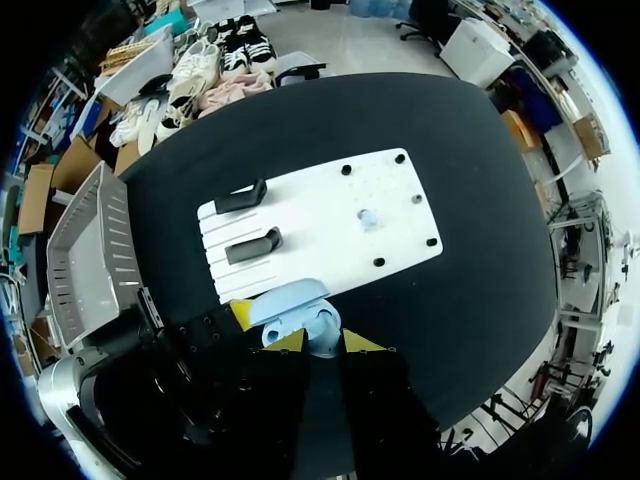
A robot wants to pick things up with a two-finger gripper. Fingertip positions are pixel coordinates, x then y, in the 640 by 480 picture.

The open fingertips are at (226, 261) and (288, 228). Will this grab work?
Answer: Yes

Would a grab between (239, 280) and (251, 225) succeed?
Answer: Yes

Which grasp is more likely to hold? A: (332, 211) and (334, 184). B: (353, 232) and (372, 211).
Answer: B

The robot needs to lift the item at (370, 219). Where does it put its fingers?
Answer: [[361, 234], [365, 207]]

